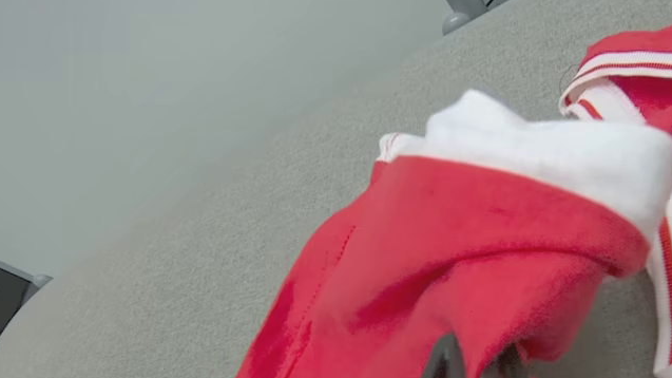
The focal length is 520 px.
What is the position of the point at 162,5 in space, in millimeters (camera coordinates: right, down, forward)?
(-196, -212, 710)

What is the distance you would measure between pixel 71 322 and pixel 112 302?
0.226 ft

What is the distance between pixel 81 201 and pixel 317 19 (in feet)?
1.790

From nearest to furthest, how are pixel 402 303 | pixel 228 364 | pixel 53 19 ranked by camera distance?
pixel 402 303, pixel 228 364, pixel 53 19

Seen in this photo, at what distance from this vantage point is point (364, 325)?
0.143 metres

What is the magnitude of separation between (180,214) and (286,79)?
1.051ft

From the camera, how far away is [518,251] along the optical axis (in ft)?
0.327

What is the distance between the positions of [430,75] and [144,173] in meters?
0.671

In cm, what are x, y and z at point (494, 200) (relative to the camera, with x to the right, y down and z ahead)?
(3.3, 0.2, 10.6)

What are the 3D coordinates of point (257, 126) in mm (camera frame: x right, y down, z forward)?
(-106, -87, 819)

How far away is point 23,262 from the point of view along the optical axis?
1.117 meters

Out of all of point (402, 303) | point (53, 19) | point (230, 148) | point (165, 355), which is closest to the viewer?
point (402, 303)

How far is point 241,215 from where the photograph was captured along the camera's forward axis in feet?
1.331

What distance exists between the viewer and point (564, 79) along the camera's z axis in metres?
0.259

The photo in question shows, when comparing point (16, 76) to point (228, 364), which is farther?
point (16, 76)

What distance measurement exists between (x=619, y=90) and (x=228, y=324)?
248mm

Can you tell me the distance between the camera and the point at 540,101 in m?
0.260

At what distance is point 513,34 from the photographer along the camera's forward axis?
1.075 feet

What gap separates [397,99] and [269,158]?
0.127 metres

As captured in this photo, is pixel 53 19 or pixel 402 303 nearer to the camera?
pixel 402 303

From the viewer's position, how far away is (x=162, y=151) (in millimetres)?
884

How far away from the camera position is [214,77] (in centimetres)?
77.1

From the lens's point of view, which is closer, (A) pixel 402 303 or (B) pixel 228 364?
(A) pixel 402 303
